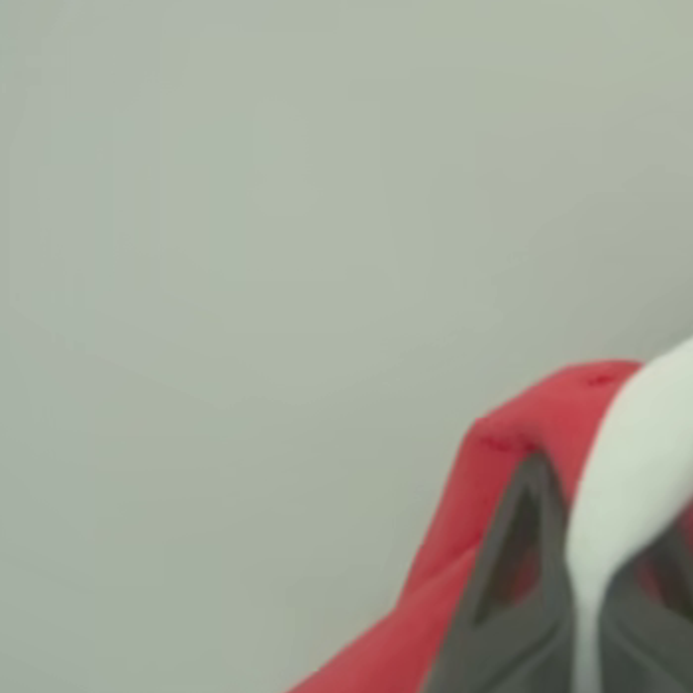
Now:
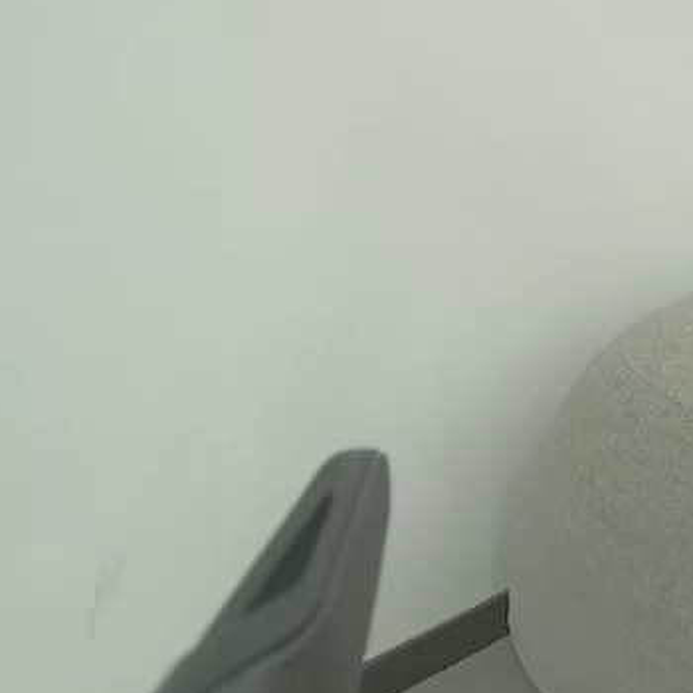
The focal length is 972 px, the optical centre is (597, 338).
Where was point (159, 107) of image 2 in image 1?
[345, 252]
